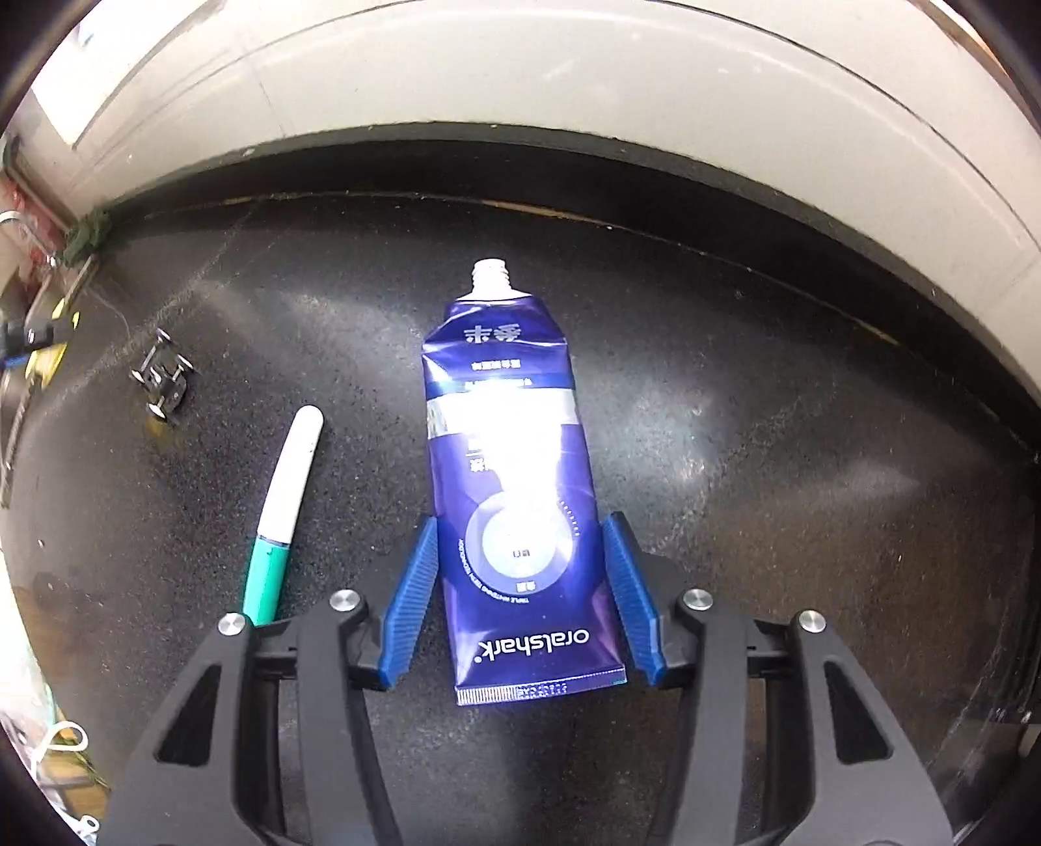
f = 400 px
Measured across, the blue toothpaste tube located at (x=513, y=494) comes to 1.8 inches.
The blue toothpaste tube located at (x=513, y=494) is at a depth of 4.3 inches.
